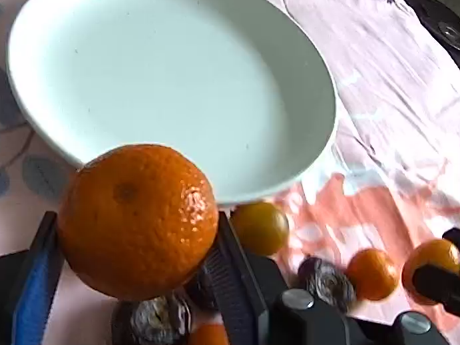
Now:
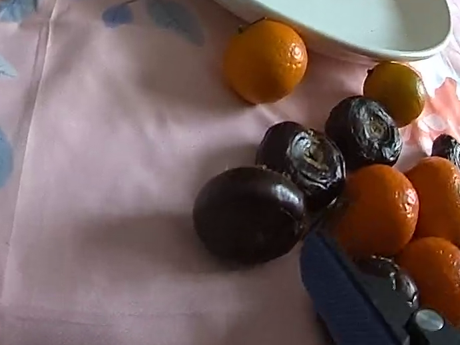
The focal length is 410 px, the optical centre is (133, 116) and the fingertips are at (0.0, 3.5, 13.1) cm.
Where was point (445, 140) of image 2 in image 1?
[309, 264]
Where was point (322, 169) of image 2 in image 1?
[165, 329]
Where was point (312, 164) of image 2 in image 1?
[156, 325]
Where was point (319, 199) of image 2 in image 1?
out of view
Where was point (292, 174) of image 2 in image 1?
out of view
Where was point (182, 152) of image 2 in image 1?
[53, 314]
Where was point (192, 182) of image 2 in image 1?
[63, 342]
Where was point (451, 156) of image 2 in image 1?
[310, 284]
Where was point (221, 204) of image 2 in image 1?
out of view
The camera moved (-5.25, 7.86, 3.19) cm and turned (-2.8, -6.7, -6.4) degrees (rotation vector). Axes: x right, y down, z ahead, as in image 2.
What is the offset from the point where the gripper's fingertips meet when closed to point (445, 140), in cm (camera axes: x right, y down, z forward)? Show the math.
In image 1: (309, 264)
Lens distortion: too large to triangulate
Estimated depth ≈ 17.8 cm
Right of the camera ≈ 17.3 cm
Down from the camera ≈ 1.3 cm
Offset = (right, down, depth) - fingertips = (17.3, 1.3, 17.8) - (0.0, 3.5, 13.1) = (17.3, -2.2, 4.7) cm
Between the fingers? no
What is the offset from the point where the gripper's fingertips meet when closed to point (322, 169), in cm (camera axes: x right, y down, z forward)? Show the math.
In image 1: (165, 329)
Lens distortion: too large to triangulate
Estimated depth ≈ 15.8 cm
Right of the camera ≈ 7.9 cm
Down from the camera ≈ 2.2 cm
Offset = (right, down, depth) - fingertips = (7.9, 2.2, 15.8) - (0.0, 3.5, 13.1) = (7.9, -1.3, 2.7) cm
Between the fingers? no
